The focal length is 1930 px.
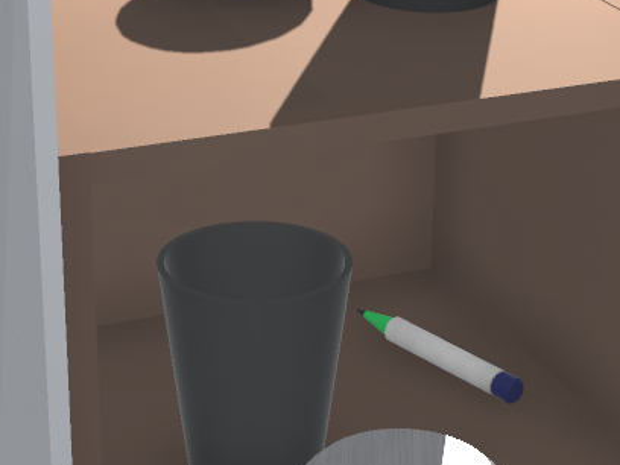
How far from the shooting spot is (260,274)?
32.13 inches

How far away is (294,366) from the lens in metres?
0.760

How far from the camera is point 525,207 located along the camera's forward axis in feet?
2.943

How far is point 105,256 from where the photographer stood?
92.6 centimetres

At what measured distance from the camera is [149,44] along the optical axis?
2.442ft

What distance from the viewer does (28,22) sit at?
0.599m
